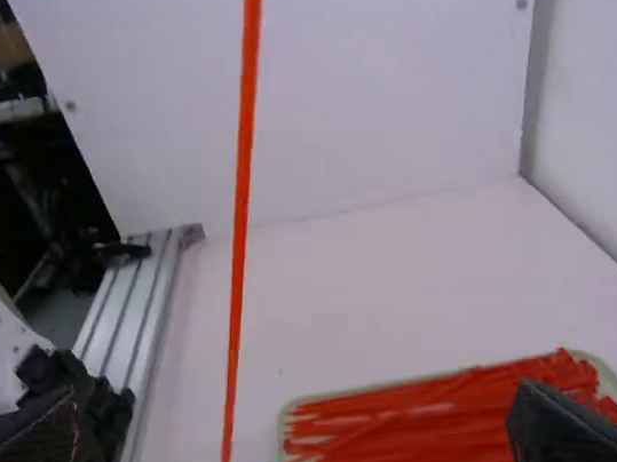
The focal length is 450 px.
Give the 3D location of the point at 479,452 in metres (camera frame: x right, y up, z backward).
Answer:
(0.171, -0.222, -0.444)

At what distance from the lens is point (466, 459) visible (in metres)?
0.441

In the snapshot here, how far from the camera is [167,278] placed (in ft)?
2.411

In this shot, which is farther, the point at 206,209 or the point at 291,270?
the point at 206,209

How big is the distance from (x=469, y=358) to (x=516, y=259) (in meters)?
0.214

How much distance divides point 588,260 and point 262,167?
1.765 ft

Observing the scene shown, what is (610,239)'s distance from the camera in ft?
2.265

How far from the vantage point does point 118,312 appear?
2.225 feet

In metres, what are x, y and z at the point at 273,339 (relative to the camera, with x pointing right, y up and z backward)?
(-0.050, -0.153, -0.628)

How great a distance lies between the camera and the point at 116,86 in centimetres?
71.0

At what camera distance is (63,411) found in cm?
8.6

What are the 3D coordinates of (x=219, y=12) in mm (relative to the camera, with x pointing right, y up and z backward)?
(-133, 326, -671)

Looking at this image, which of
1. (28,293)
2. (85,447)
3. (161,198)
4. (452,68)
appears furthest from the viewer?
(28,293)

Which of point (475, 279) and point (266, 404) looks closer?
point (266, 404)

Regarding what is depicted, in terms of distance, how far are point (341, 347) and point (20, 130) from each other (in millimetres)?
1802

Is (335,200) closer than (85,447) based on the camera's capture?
No

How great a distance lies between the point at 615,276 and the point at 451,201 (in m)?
0.294

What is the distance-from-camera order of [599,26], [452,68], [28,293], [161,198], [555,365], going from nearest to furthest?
[555,365] → [599,26] → [452,68] → [161,198] → [28,293]

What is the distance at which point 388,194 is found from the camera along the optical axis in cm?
87.2

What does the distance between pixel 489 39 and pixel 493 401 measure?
0.567m

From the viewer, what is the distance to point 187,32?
68.1cm

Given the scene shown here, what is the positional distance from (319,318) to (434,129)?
1.336 ft

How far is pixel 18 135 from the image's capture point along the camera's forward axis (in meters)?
1.806
